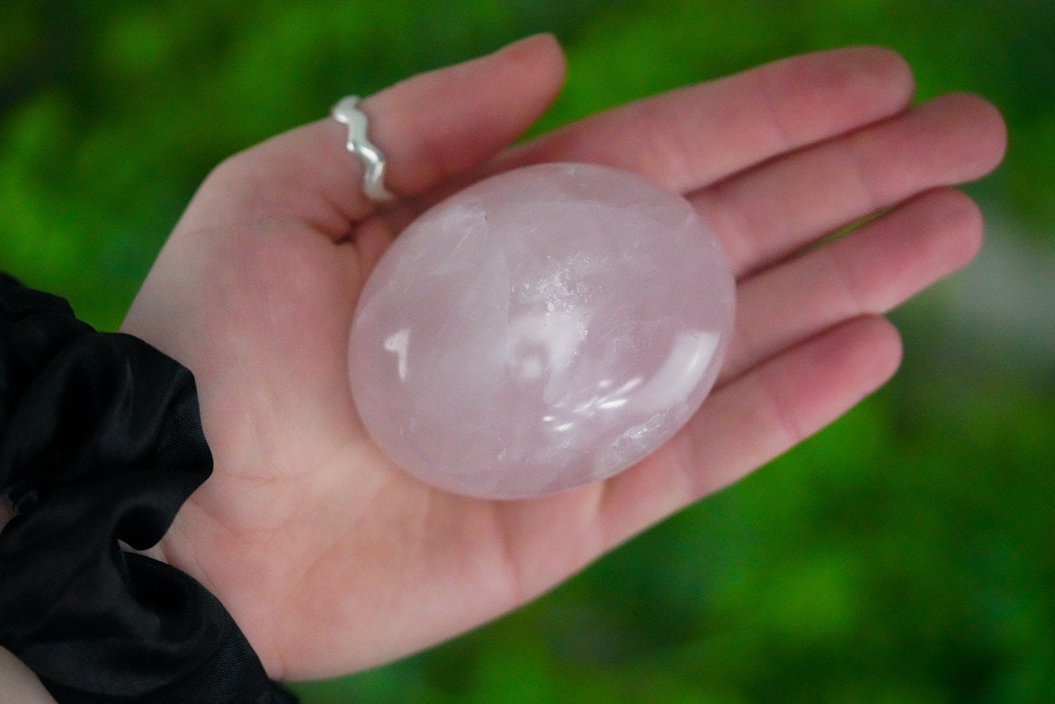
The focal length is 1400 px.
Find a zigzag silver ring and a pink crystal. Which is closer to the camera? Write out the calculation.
Zigzag silver ring: pixel (363, 149), depth: about 25.8 cm
Pink crystal: pixel (541, 331), depth: about 22.8 cm
Depths: 22.8 < 25.8
Closer to the camera: pink crystal
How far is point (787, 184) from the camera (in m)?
0.278
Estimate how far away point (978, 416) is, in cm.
29.4
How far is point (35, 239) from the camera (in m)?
0.307
